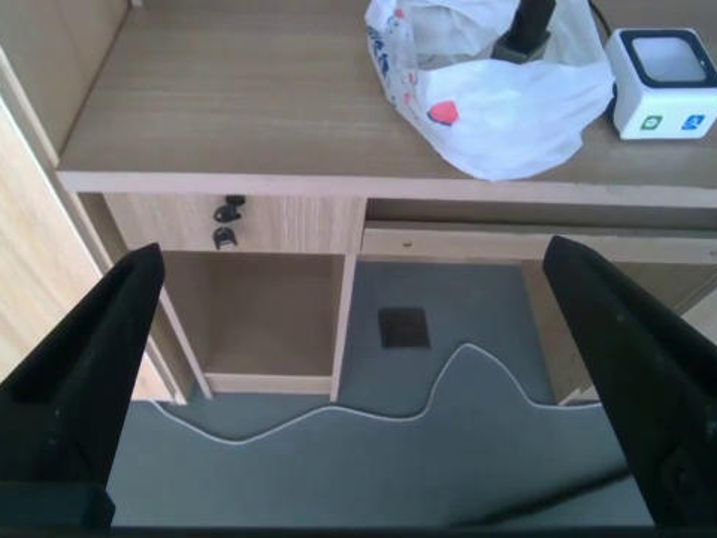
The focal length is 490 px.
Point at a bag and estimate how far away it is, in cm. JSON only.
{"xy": [501, 112], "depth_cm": 42.6}
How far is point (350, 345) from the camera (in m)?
1.161
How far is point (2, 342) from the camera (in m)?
0.800
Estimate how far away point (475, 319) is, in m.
1.200
